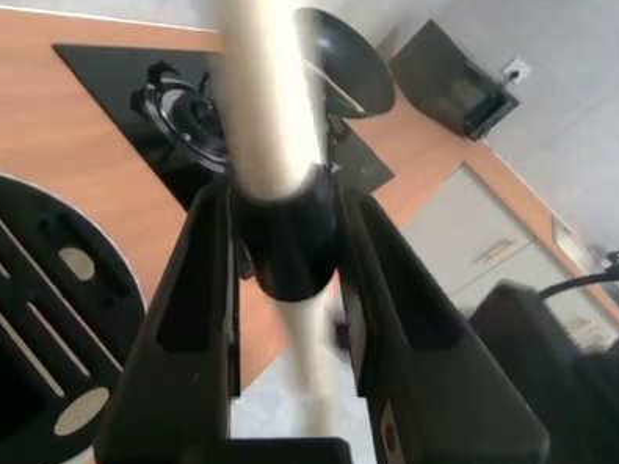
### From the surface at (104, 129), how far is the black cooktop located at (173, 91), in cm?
12.5

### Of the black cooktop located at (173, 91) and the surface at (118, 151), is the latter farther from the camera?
no

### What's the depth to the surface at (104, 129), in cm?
53.5

